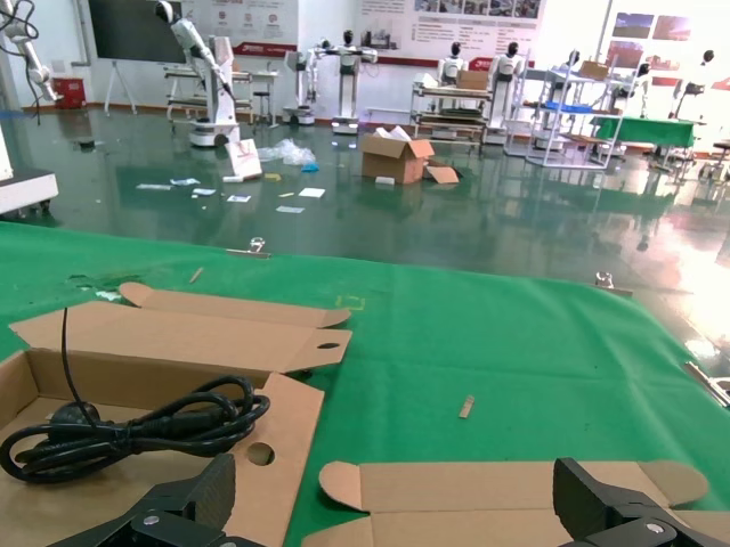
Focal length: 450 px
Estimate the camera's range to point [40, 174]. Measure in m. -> 2.702 meters
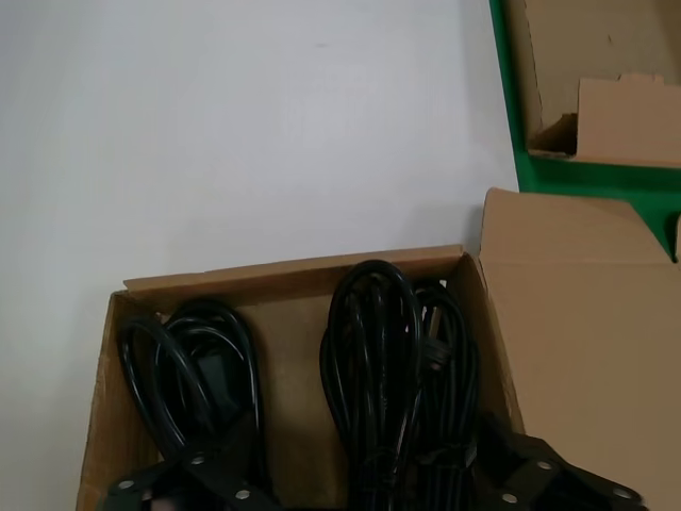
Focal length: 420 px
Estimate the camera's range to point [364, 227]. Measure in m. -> 0.279 meters
